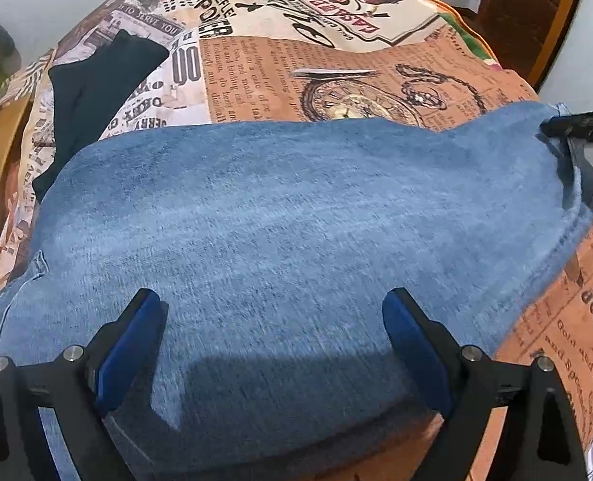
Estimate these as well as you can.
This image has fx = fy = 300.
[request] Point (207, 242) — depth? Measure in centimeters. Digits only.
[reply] 14.0
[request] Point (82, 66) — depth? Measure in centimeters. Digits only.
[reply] 34.0
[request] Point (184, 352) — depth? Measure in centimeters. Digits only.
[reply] 10.7
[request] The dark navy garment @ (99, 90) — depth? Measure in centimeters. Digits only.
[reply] 30.3
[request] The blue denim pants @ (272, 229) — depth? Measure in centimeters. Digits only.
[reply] 14.4
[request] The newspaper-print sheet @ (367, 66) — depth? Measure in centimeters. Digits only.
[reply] 33.4
